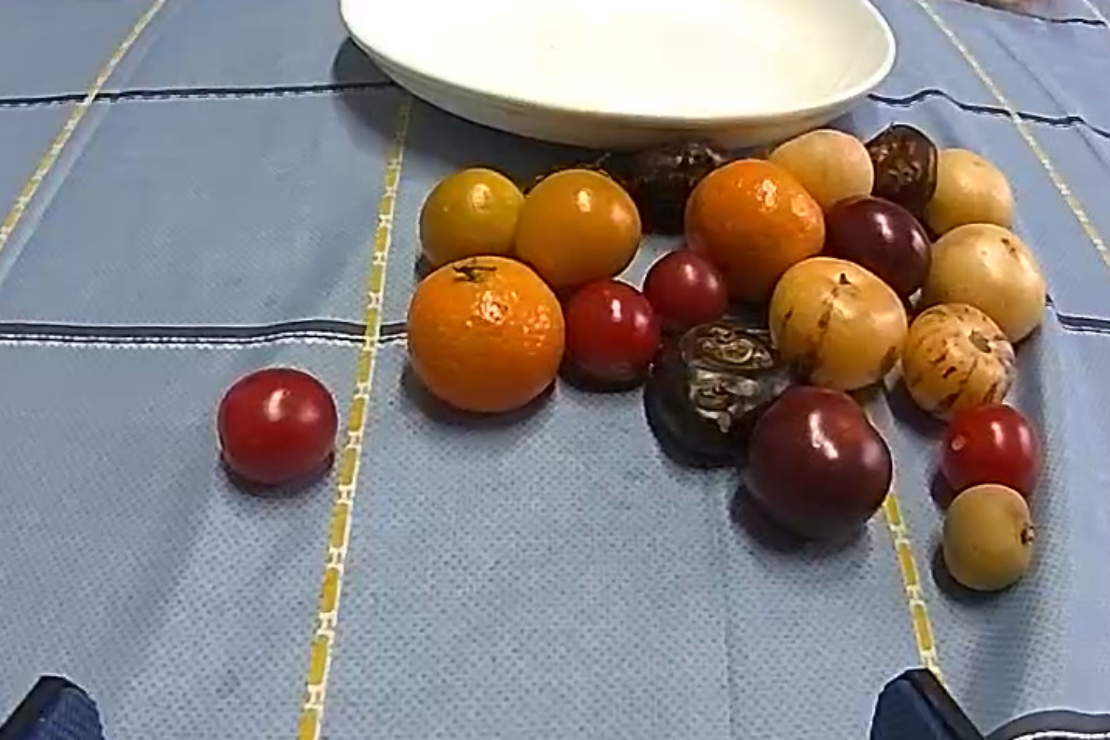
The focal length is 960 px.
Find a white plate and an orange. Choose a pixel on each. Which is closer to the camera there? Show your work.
White plate: pixel (577, 30), depth ≈ 45.3 cm
Orange: pixel (482, 317), depth ≈ 26.6 cm
Depths: 26.6 < 45.3
Answer: orange
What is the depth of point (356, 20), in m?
0.390
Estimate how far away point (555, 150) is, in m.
0.382
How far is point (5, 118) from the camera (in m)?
0.409
